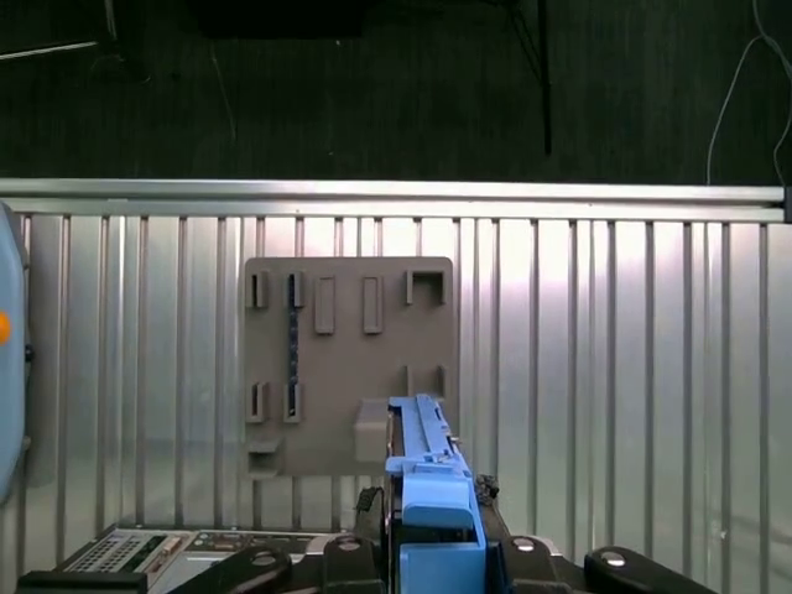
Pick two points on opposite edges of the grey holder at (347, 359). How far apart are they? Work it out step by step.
Actual span ≈ 21.4 cm
Edge pixels: (350, 258), (350, 474)
Apparent span = 474 - 258 = 216 px
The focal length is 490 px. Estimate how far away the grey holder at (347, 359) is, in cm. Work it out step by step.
Depth = focal length * actual span / apparent span = 490 * 21.4 / 216 = 48.5 cm
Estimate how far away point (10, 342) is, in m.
0.445
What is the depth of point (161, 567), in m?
0.407
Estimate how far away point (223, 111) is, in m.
1.296
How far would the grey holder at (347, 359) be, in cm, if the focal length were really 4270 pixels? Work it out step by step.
Depth = focal length * actual span / apparent span = 4270 * 21.4 / 216 = 423.0 cm
